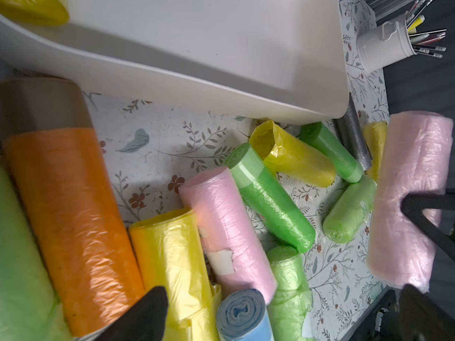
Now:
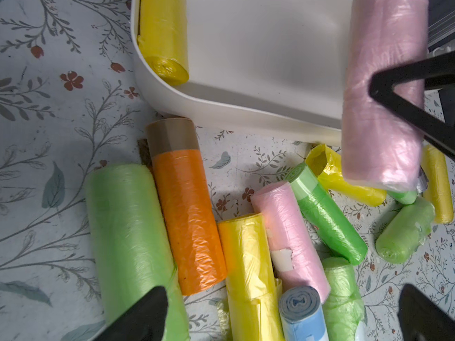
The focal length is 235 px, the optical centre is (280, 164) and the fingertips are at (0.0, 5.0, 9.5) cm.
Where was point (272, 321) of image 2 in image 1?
[208, 340]
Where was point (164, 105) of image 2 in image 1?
[22, 58]
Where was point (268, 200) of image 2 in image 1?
[202, 193]
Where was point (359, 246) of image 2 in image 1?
[308, 233]
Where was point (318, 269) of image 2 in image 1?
[263, 267]
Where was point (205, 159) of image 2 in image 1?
[109, 140]
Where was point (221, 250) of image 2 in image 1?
[135, 265]
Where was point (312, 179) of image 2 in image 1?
[258, 163]
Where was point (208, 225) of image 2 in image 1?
[110, 236]
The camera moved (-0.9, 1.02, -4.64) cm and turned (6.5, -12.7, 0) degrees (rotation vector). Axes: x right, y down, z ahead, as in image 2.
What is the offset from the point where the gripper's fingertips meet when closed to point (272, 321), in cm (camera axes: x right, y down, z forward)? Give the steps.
In image 1: (208, 340)
Lens distortion: small
Without the rotation = (208, 340) rotated by (-6.5, 12.7, 0) degrees = (258, 376)
Parallax in y = 376 − 321 = 55 px
Pixels from centre = 376 − 164 = 212 px
Depth = (focal length × move down − pixels from centre × move ahead) ÷ parallax = (235 × 1.02 − 212 × (-4.64)) ÷ 55 = (239.7 − (-983.68)) ÷ 55 = 1223.38 ÷ 55 = 22.2 cm
Right of the camera ≈ -0.8 cm
Down from the camera ≈ 13.9 cm
Offset = (right, down, depth) − fingertips = (-0.8, 13.9, 22.2) − (0.0, 5.0, 9.5) = (-0.8, 8.9, 12.7) cm
Between the fingers? no
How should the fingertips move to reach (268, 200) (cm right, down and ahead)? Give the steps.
In image 1: (202, 193)
Lens distortion: small
Without the rotation = (202, 193) rotated by (-6.5, 12.7, 0) degrees = (256, 219)
Parallax in y = 219 − 200 = 19 px
Pixels from centre = 219 − 164 = 55 px
Depth = (focal length × move down − pixels from centre × move ahead) ÷ parallax = (235 × 1.02 − 55 × (-4.64)) ÷ 19 = (239.7 − (-255.2)) ÷ 19 = 494.9 ÷ 19 = 26.0 cm
Right of the camera ≈ -1.3 cm
Down from the camera ≈ 3.7 cm
Offset = (right, down, depth) − fingertips = (-1.3, 3.7, 26.0) − (0.0, 5.0, 9.5) = (-1.3, -1.3, 16.5) cm
Between the fingers? no
